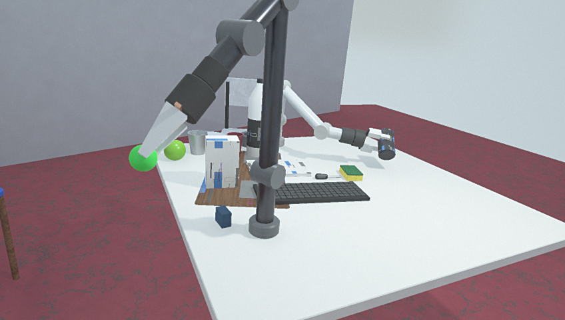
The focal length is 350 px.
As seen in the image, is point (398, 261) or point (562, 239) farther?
point (562, 239)

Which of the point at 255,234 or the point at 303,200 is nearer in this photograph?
the point at 255,234

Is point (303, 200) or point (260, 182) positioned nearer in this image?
point (260, 182)

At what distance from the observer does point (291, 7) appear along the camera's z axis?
2.362 ft

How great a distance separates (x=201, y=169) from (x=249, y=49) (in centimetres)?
74.5

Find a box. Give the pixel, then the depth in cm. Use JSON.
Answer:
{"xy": [222, 161], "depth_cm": 111.2}

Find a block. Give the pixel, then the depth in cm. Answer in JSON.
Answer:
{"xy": [223, 217], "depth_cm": 90.2}

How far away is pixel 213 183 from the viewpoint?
1.129 m

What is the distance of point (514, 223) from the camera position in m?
1.068

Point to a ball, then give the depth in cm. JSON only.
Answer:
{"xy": [142, 161], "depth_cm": 54.7}

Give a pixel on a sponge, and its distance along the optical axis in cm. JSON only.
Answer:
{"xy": [351, 173], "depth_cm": 128.9}

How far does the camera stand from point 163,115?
0.547 meters

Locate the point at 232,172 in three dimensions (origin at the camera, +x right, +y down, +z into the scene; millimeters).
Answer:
(-161, 39, 1133)

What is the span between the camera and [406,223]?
101.8 cm

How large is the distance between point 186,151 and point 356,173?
0.688 metres

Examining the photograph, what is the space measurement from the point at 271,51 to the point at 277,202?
473mm

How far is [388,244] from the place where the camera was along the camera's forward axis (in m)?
0.902

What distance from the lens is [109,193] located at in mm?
2576

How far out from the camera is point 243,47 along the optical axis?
0.609 metres

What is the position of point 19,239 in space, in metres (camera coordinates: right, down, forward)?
(-1.456, 0.441, 1.966)

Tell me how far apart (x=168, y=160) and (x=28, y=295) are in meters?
0.952
